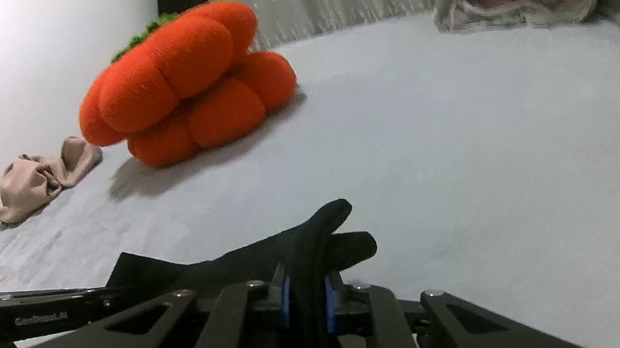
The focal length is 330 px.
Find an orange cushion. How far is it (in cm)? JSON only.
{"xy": [228, 111], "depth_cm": 52.3}
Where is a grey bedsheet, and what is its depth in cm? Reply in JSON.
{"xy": [496, 174], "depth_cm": 26.4}
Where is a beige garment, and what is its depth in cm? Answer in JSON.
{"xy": [34, 180], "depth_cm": 64.9}
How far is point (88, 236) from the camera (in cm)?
43.7
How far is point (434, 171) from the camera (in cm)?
30.1
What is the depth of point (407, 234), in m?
0.246
